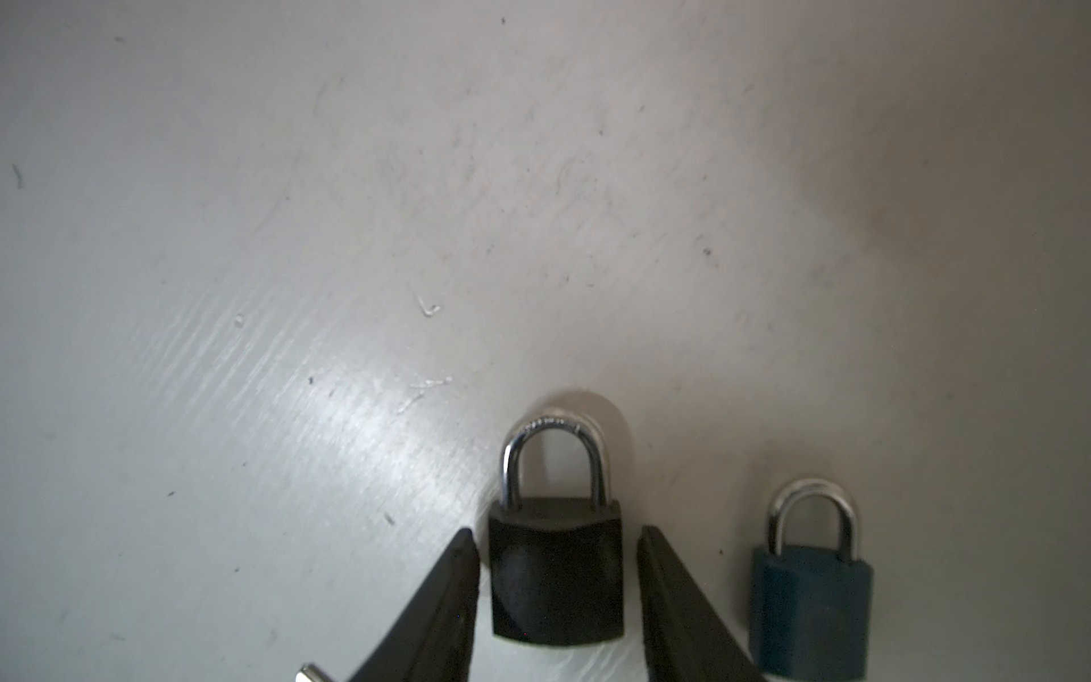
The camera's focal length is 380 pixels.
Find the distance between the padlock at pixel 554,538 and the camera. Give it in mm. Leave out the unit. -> 88
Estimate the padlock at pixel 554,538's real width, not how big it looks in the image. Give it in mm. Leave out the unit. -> 31
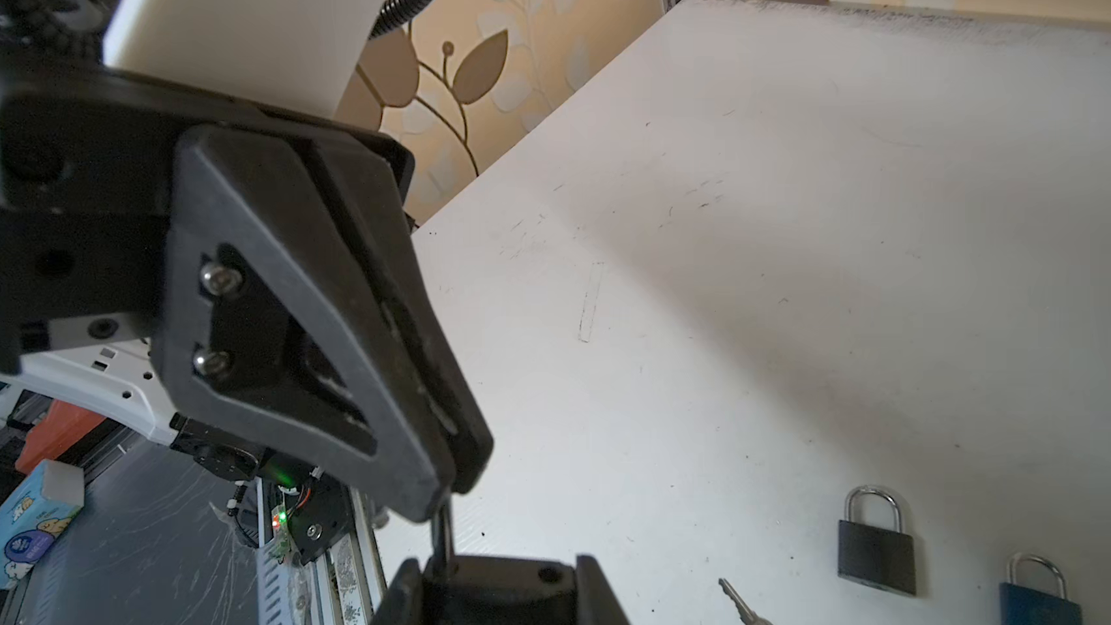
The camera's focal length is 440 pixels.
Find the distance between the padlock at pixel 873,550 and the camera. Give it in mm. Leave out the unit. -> 237
